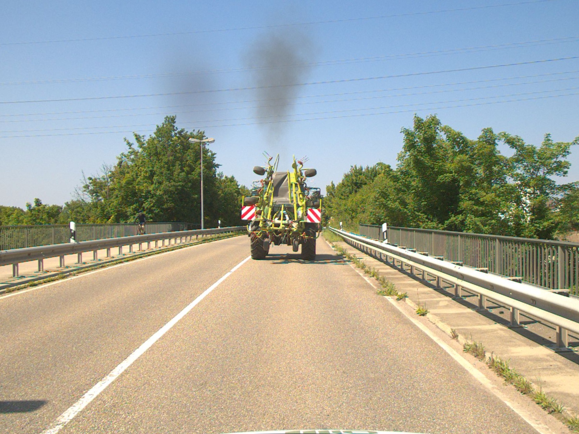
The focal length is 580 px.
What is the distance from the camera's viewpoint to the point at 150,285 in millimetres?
13186

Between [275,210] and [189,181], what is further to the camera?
[189,181]

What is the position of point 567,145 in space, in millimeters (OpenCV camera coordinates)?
(10927, -2666, 22776)

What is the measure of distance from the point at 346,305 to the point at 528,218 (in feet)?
49.1

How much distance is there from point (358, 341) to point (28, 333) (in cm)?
435

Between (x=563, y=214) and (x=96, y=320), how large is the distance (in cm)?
1943

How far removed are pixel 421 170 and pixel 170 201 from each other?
30.2 metres

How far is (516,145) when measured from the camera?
2200cm

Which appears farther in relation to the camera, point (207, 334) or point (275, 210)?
point (275, 210)

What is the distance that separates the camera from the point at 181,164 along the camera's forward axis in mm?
53310

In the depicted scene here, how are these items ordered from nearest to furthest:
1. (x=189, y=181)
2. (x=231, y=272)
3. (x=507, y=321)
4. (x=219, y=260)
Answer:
1. (x=507, y=321)
2. (x=231, y=272)
3. (x=219, y=260)
4. (x=189, y=181)

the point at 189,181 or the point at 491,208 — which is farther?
the point at 189,181

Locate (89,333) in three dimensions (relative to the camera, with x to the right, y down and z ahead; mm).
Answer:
(-2691, 1496, 7936)

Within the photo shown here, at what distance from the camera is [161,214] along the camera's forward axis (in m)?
47.7

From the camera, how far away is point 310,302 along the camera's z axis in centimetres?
1055

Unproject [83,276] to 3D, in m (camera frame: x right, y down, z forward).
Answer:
(-5.18, 1.43, 14.79)

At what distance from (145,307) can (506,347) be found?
598 centimetres

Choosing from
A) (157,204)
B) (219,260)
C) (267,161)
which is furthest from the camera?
(157,204)

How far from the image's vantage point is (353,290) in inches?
487

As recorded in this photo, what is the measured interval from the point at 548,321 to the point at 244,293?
7.01 meters

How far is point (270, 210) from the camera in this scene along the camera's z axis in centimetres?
1873

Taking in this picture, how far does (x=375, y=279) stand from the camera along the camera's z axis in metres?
14.2

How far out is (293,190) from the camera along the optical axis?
741 inches
